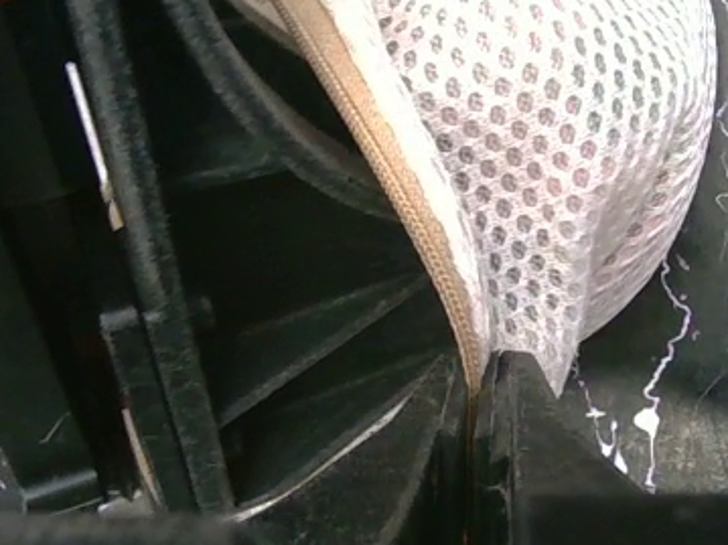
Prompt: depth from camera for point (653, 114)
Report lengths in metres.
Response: Looks like 0.161 m.

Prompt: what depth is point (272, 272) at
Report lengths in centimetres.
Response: Its depth is about 13.9 cm.

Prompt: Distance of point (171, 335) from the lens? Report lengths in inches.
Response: Looks like 4.8 in.

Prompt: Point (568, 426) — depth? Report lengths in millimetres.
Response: I'd say 104 mm.

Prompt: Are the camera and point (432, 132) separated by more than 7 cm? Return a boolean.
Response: True

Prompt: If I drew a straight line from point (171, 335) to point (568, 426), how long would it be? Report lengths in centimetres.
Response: Somewhere around 5.4 cm.

